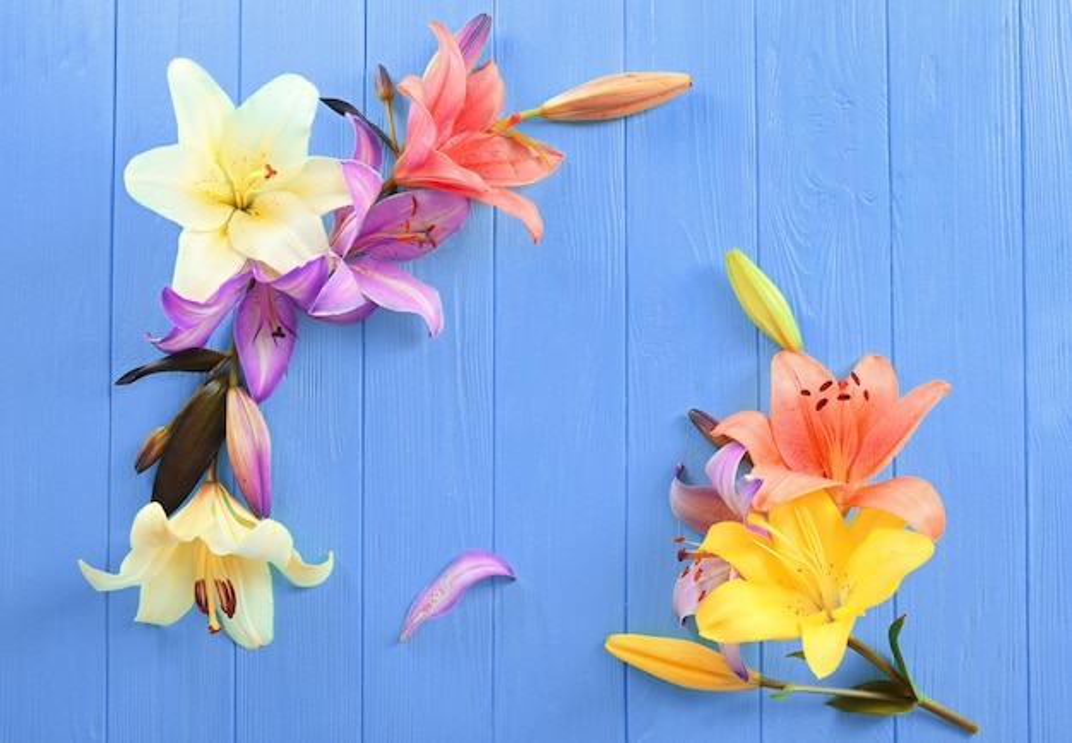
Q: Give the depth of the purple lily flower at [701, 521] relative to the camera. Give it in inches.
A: The depth is 38.9 inches.
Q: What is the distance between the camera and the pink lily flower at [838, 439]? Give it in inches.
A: Its depth is about 37.9 inches.
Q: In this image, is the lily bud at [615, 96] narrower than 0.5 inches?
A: No
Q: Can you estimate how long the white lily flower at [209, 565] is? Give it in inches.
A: It's 5.8 inches long.
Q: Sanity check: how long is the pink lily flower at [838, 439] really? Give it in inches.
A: 5.1 inches, roughly.
